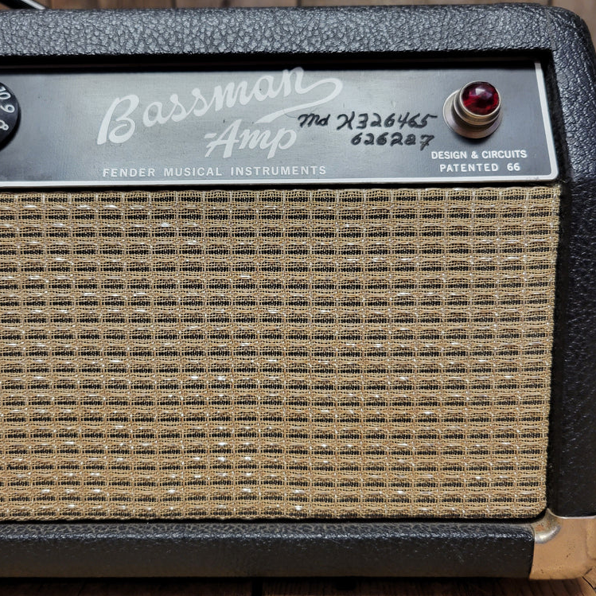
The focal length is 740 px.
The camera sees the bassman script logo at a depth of 303 millimetres.
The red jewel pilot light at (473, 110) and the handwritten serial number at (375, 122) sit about 39 millimetres from each other.
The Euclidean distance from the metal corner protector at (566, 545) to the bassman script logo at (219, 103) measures 232 millimetres.
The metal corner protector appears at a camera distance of 305 millimetres.
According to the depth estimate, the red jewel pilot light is 293 millimetres from the camera.
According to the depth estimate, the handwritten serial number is 303 millimetres from the camera.
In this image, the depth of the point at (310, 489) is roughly 310 millimetres.
